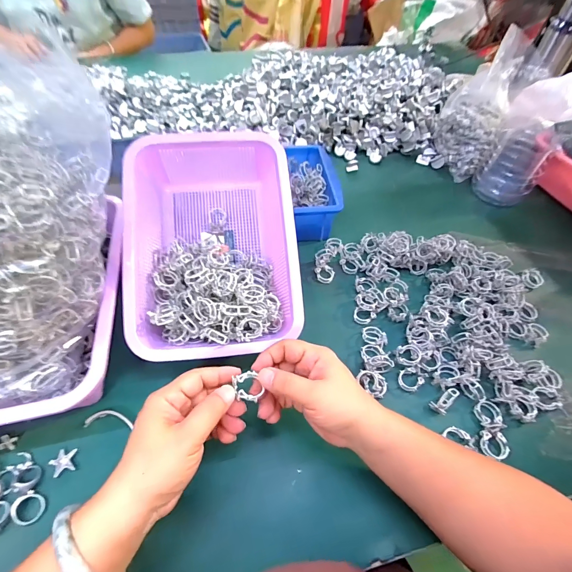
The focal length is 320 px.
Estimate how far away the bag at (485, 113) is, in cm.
62.0
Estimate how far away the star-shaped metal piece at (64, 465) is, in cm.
31.9
